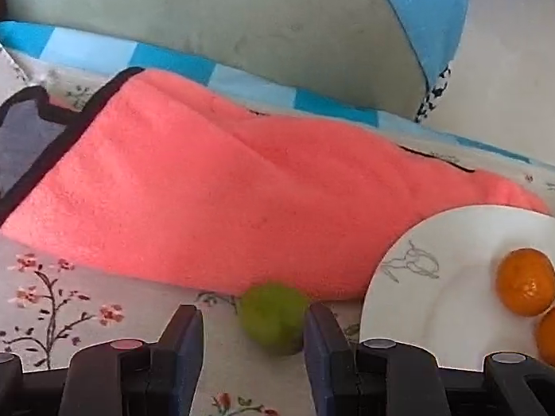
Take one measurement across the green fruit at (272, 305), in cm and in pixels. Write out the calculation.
Physical size ≈ 2.8 cm
Endpoints: (265, 348), (277, 283)
Size in the image = √((277 − 265)² + (348 − 283)²) = 66 px
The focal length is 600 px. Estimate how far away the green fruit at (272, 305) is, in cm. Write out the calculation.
Depth = focal length × physical size ÷ size in the image = 600 × 2.8 ÷ 66 = 25.5 cm
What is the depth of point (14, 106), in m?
0.31
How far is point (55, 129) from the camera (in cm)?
26.6
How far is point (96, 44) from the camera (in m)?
0.38
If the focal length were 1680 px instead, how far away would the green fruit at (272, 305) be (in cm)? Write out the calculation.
Depth = focal length × physical size ÷ size in the image = 1680 × 2.8 ÷ 66 = 71.3 cm
